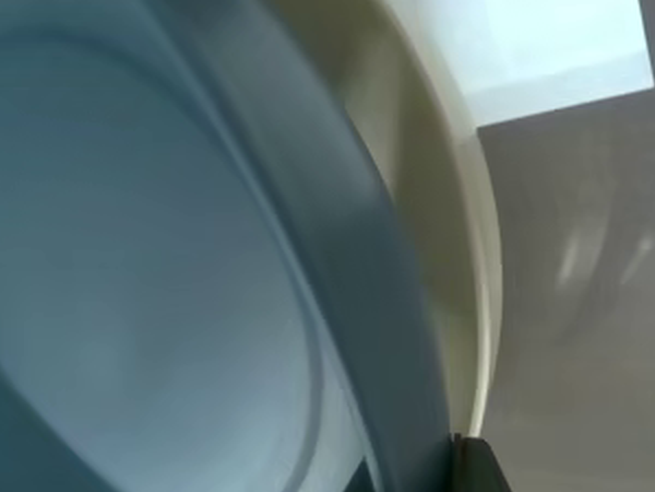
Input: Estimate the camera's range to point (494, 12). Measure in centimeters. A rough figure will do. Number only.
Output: 17
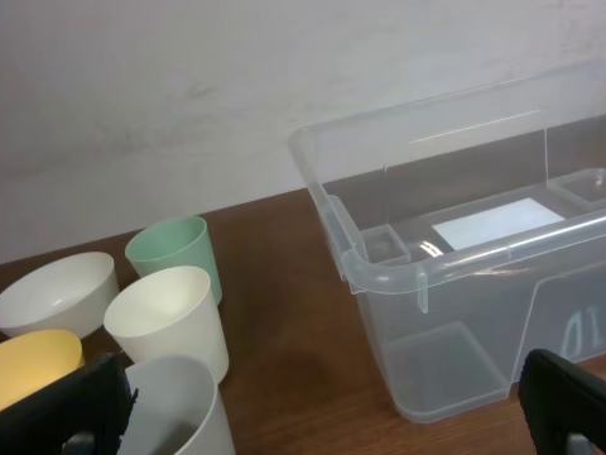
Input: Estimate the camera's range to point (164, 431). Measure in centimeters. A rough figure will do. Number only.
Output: 25
